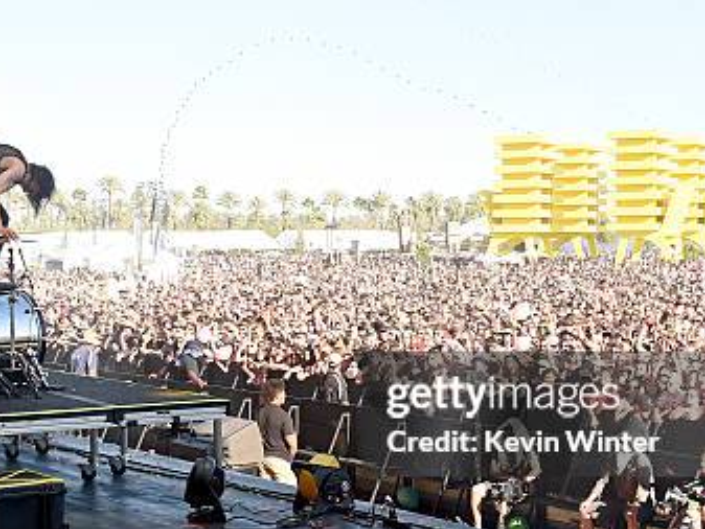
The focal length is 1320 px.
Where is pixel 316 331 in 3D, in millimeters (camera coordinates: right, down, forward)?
(-441, 827, 16249)

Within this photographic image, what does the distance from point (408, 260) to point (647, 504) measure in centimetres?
4953

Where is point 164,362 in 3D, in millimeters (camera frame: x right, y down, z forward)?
(-2125, 1112, 14749)

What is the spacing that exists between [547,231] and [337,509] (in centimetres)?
5050

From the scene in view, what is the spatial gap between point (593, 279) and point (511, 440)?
77.3 ft

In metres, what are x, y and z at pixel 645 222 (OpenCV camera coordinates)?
(12.58, -1.80, 57.92)

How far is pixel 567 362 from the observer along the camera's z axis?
9.89 metres

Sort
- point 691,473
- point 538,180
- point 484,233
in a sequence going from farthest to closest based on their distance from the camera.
1. point 484,233
2. point 538,180
3. point 691,473

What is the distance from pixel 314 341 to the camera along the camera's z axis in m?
14.2

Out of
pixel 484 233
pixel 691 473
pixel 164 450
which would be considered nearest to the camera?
pixel 691 473

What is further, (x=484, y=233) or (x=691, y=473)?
(x=484, y=233)

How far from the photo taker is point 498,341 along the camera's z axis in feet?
42.9

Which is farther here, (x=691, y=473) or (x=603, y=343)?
(x=603, y=343)

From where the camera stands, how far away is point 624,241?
2356 inches

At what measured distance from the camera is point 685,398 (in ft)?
30.6

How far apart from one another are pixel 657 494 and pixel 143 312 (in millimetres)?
14493

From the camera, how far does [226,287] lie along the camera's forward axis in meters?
30.2

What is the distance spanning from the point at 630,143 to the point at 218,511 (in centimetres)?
5074

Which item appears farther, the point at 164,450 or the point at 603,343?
the point at 603,343

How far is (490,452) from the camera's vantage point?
8185 millimetres

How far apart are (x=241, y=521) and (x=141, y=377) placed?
7.31m

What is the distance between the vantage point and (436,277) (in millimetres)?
37118

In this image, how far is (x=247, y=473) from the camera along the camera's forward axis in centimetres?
917
